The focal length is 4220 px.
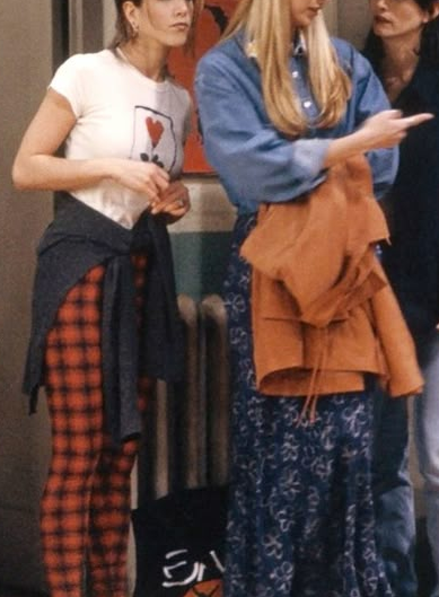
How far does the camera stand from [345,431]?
354 inches

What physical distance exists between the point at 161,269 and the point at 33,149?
41cm

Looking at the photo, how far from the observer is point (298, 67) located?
9047 millimetres

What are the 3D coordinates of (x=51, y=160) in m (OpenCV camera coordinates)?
(-0.36, -0.29, 8.99)

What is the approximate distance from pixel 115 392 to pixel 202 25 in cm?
145

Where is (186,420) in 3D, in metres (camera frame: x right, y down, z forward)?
(-0.08, 0.29, 9.90)

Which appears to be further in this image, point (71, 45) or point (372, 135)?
point (71, 45)

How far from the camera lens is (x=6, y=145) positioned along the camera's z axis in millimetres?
10575

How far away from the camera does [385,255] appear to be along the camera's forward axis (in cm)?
952

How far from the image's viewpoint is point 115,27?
9718 millimetres

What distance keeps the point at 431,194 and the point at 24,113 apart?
1.43 metres

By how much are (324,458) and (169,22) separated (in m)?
1.00

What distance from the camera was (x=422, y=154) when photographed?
9.38 m

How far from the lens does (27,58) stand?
10353mm

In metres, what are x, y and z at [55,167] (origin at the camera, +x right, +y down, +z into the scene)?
(-0.35, -0.28, 8.98)

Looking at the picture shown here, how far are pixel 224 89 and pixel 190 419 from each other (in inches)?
47.8

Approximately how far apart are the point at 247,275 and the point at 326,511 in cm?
53

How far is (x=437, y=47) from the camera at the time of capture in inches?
370

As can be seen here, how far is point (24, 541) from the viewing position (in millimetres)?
10616
